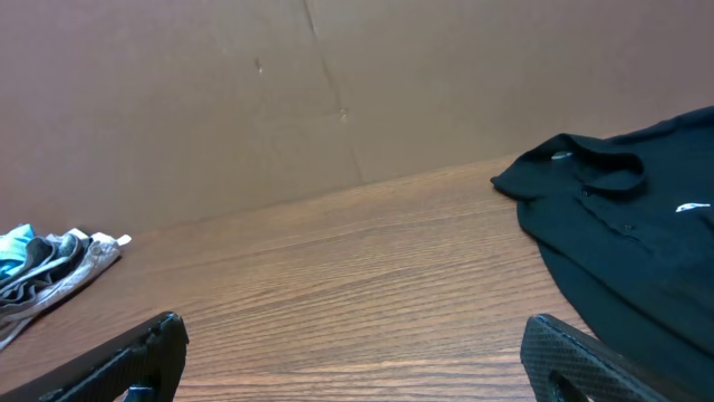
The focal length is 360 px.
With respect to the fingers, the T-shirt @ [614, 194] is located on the right.
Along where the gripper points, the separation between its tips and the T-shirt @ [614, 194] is 27.7 cm.
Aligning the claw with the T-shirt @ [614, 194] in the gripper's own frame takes 27.3 cm right and 8.2 cm down.
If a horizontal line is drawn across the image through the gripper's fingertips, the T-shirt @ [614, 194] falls above it.
